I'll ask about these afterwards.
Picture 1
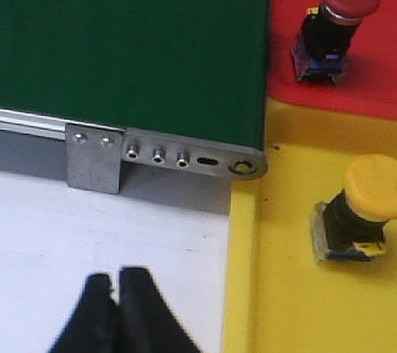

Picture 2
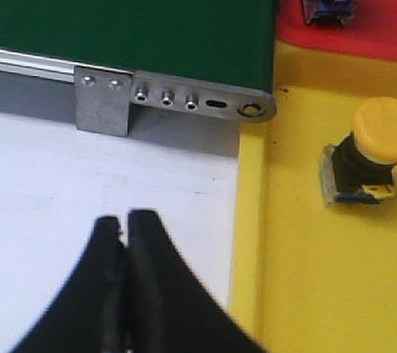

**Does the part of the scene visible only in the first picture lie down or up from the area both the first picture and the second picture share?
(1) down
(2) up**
2

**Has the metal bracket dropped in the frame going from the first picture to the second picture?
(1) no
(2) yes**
1

